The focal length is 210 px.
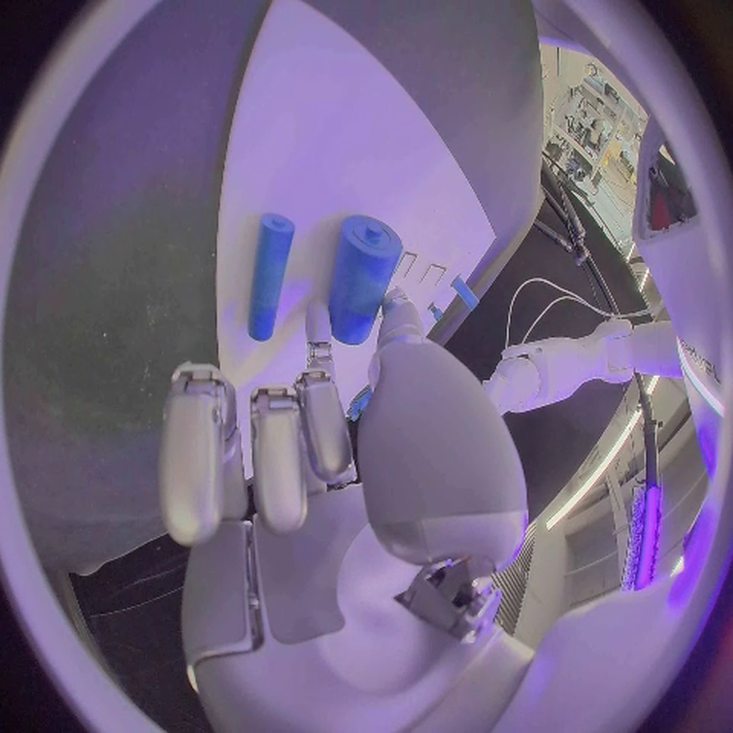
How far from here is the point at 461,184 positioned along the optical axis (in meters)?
0.138

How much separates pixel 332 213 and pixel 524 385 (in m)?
0.414

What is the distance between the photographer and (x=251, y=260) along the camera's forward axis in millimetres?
86

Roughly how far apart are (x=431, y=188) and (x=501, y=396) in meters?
0.348

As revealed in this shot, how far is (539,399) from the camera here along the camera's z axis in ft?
1.044

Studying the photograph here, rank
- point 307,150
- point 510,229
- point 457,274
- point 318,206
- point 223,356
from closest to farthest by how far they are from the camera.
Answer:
point 307,150
point 318,206
point 223,356
point 457,274
point 510,229

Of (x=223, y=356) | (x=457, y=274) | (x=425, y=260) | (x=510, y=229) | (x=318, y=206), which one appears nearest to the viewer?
(x=318, y=206)

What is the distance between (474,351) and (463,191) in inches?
27.71

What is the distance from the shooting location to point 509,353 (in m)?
0.357

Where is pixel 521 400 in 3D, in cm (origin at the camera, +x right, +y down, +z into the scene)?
(31.8, 5.3, 32.9)

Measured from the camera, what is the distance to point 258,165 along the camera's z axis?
59 millimetres

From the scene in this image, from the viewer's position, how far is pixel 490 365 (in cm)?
71.4

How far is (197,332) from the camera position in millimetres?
92

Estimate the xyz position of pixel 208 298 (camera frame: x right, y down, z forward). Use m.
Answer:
(-0.075, -0.027, 0.086)

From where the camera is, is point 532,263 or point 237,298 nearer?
point 237,298

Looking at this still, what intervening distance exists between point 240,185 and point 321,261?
0.060 m

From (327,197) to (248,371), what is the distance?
10.8 cm

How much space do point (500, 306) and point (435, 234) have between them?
2.179 feet

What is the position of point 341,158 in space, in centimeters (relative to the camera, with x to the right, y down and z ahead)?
(-0.8, -7.6, 7.6)

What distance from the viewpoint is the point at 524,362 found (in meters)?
0.326

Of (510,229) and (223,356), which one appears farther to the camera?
(510,229)

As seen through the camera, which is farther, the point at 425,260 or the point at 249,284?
the point at 425,260

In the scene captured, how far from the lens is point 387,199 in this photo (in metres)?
0.109
